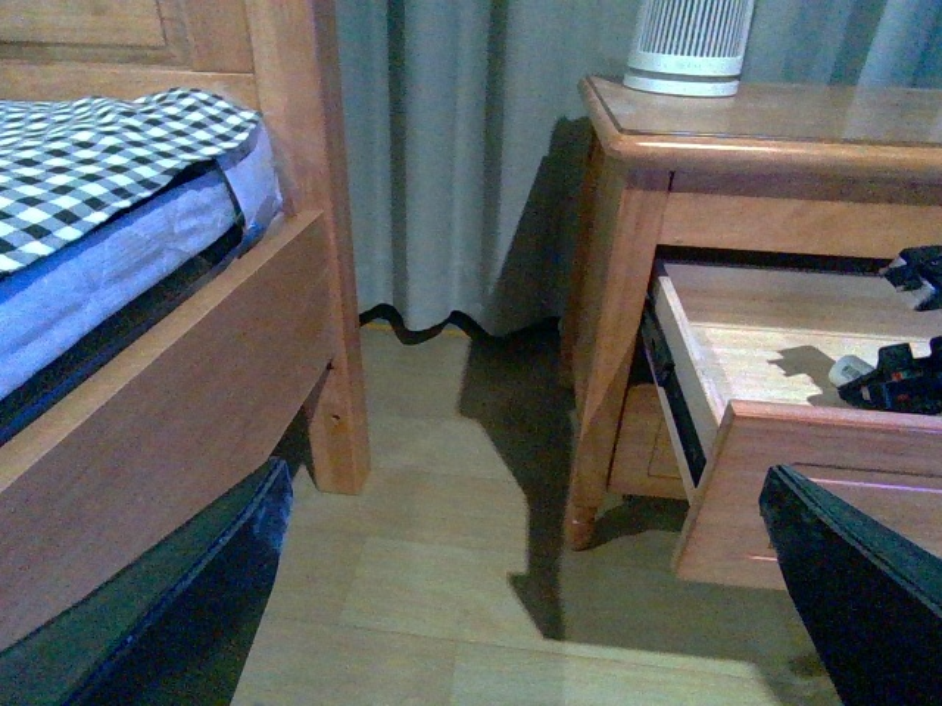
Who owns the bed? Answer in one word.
Unknown
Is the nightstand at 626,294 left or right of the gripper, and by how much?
The side offset from the fingertips to the nightstand at 626,294 works out to 12.8 centimeters right.
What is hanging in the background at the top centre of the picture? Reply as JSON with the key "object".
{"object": "curtain"}
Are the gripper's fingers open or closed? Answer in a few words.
They are open.
